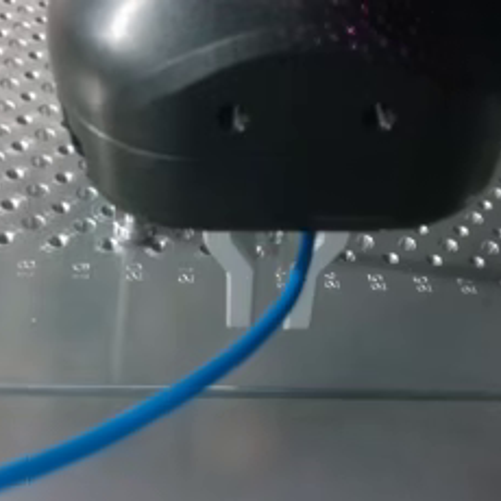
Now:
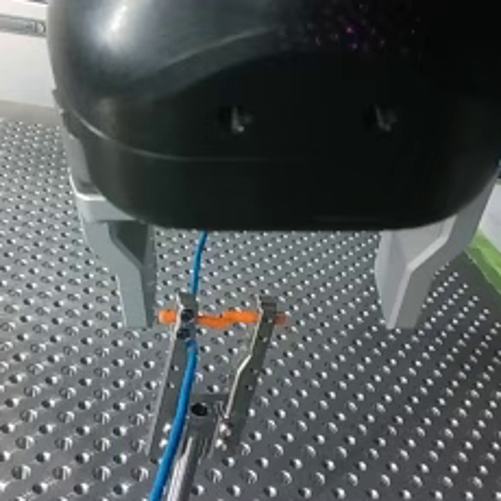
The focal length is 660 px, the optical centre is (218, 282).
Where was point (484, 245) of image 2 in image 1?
out of view
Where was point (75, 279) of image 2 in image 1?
out of view
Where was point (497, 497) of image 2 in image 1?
out of view
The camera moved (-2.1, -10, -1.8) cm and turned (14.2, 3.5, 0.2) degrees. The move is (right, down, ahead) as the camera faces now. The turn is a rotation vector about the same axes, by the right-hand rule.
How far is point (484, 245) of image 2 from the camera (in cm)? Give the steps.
Same point in image 1: out of view, so can't triangulate
Estimated depth ≈ 69.9 cm
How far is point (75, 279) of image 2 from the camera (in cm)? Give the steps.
Same point in image 1: out of view, so can't triangulate
Estimated depth ≈ 49.3 cm
